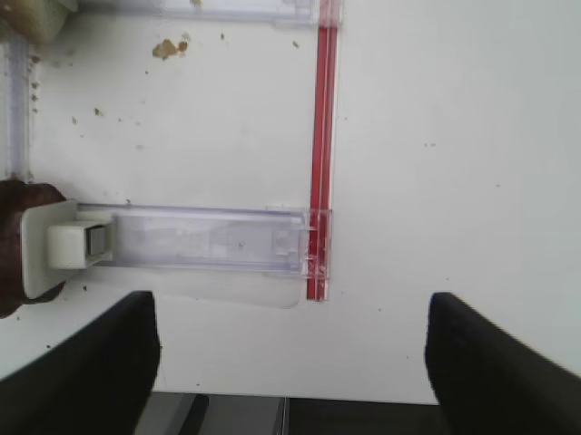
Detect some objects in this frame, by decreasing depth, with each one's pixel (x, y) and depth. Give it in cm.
clear plastic rail: [272, 242]; 24.6 cm
brown crumb: [167, 49]; 23.7 cm
red strip: [328, 36]; 23.6 cm
dark brown round object: [16, 197]; 19.8 cm
beige round object: [40, 22]; 18.6 cm

